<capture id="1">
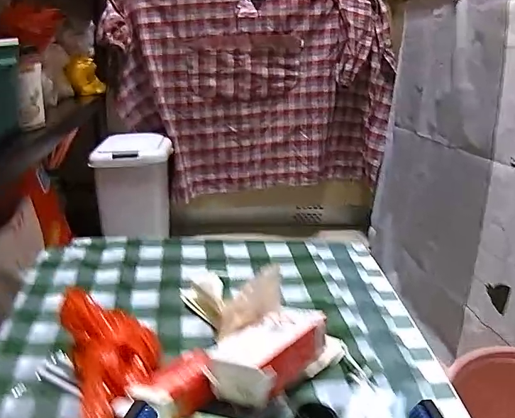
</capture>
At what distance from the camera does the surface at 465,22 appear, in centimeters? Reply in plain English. Along the camera's viewing axis, the surface at 465,22 is 79.1cm out.
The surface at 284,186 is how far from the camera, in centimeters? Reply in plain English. From the viewpoint of this photo, the surface at 284,186 is 139.2cm away.
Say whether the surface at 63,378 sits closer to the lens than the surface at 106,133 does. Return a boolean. true
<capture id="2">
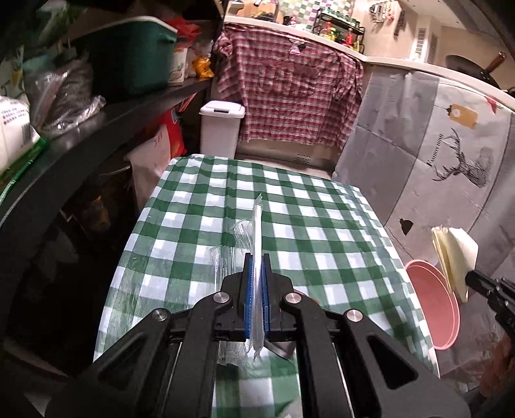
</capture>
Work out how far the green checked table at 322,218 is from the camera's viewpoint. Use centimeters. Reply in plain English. Along the camera's viewing axis, the green checked table at 322,218 is 36.3cm out.
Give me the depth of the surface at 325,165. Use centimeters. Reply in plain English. The distance from the camera to the surface at 325,165 is 128.4cm.
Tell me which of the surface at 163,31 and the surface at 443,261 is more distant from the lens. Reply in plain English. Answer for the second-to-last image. Of the surface at 163,31 and the surface at 443,261, the one farther from the camera is the surface at 163,31.
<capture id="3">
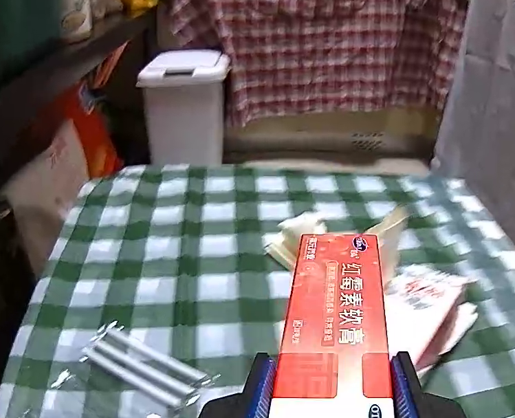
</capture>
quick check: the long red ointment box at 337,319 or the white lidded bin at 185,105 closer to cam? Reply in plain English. Of the long red ointment box at 337,319 and the white lidded bin at 185,105, nearest the camera position is the long red ointment box.
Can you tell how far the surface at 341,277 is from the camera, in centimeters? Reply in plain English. The estimated depth of the surface at 341,277 from the camera is 15.0cm.
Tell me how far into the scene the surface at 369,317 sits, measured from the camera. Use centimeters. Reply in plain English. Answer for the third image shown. The estimated depth of the surface at 369,317 from the camera is 12.8cm.
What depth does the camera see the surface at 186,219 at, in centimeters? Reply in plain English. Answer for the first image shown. The camera sees the surface at 186,219 at a depth of 136.8cm.
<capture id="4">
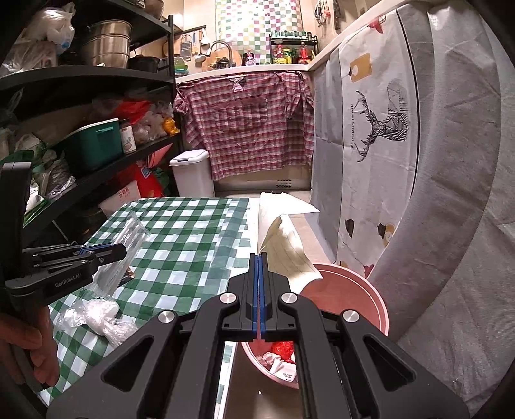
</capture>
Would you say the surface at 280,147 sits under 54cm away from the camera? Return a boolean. false
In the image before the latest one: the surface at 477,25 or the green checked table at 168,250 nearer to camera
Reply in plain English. Of the surface at 477,25 and the green checked table at 168,250, the lower depth value goes to the green checked table at 168,250.
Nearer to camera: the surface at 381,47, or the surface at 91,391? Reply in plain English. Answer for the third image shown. Of the two, the surface at 381,47 and the surface at 91,391, the one nearest the camera is the surface at 91,391.
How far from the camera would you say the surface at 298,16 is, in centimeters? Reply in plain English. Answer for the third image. Measured from the camera, the surface at 298,16 is 102.6cm away.
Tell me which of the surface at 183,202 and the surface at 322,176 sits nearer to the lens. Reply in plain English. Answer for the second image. From the camera's viewpoint, the closer of the surface at 183,202 and the surface at 322,176 is the surface at 183,202.
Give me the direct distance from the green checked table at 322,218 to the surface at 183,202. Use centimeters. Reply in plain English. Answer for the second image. The vector from the green checked table at 322,218 to the surface at 183,202 has a length of 25.5cm.
